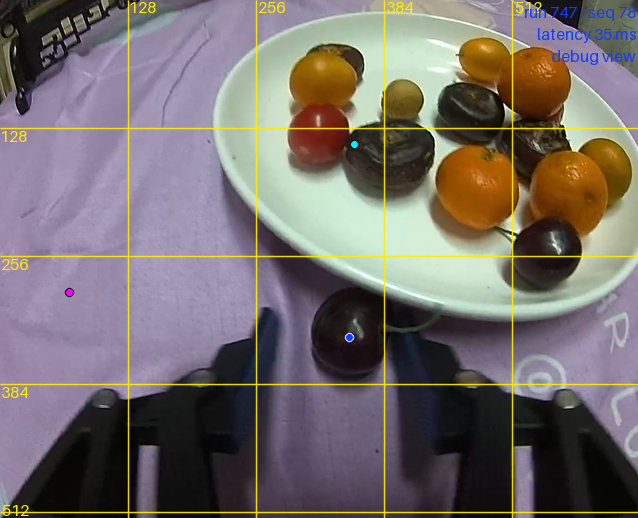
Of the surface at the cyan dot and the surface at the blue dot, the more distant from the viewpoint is the surface at the cyan dot.
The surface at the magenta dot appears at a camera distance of 5.3 inches.
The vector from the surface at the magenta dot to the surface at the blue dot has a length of 5.4 inches.
